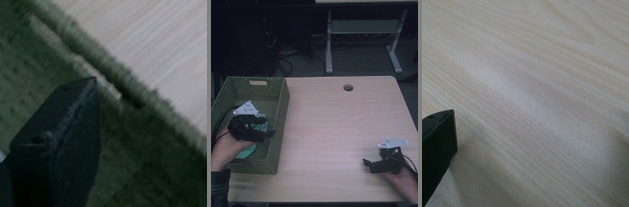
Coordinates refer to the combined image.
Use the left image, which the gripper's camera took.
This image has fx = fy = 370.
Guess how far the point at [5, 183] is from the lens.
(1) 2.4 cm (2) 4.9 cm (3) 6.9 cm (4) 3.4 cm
(3)
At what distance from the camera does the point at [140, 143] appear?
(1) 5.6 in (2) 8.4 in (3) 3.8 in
(2)
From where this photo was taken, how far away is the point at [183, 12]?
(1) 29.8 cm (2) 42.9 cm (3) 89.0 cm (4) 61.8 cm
(1)
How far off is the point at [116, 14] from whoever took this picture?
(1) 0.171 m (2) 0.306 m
(2)
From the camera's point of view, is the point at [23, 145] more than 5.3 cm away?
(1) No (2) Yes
(2)
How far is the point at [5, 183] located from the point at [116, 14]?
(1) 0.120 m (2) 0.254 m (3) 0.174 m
(2)
